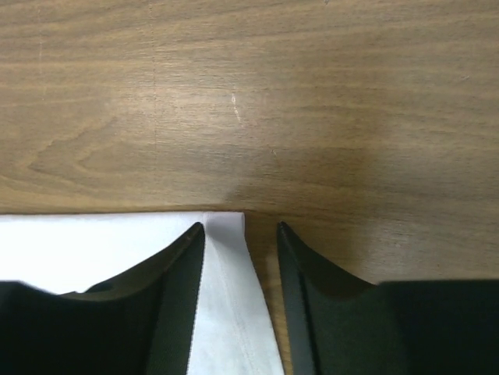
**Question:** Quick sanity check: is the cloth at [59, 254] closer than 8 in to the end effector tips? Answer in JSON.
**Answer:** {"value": true}

